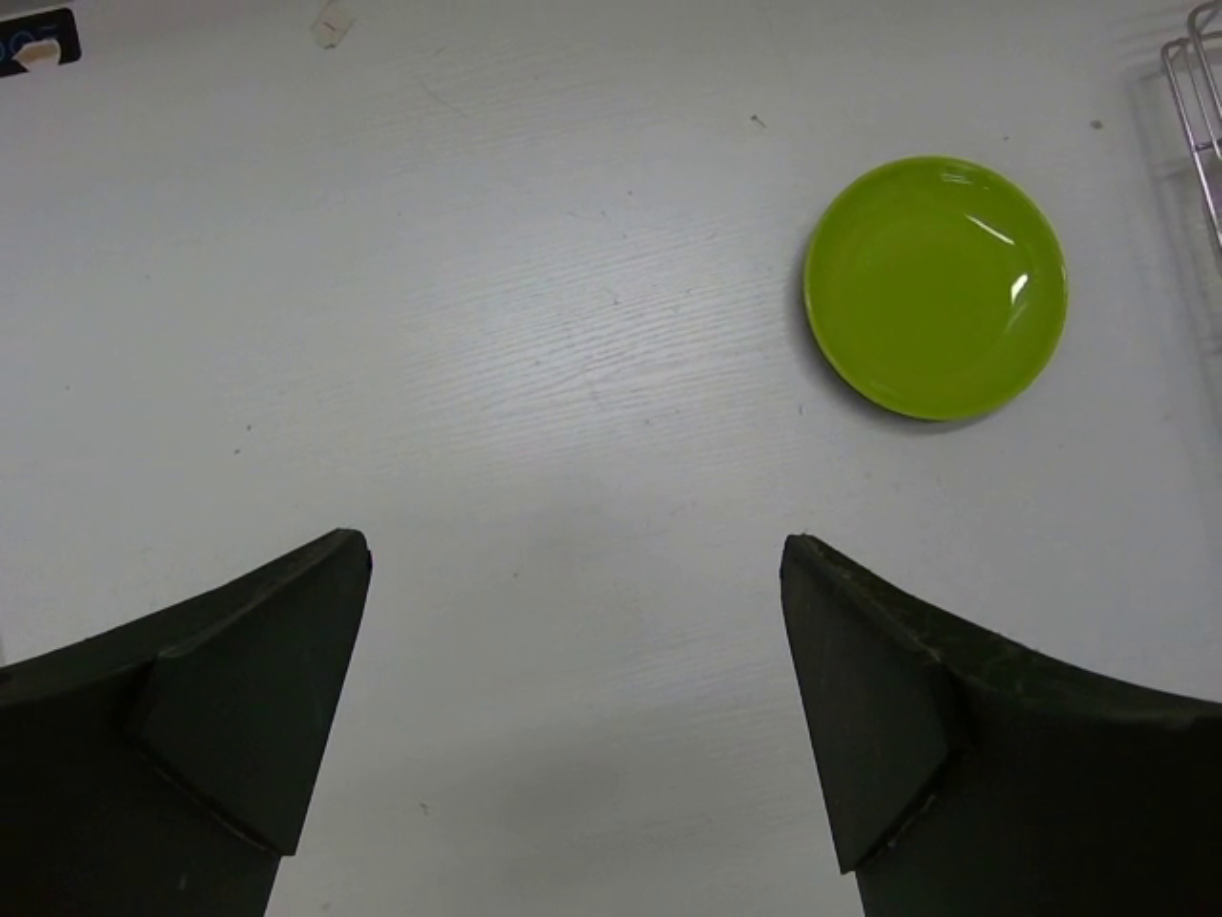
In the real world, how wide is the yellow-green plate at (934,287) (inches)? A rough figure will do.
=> It measures about 6 inches.
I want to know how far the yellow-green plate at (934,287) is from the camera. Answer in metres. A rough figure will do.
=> I'd say 0.44 metres.
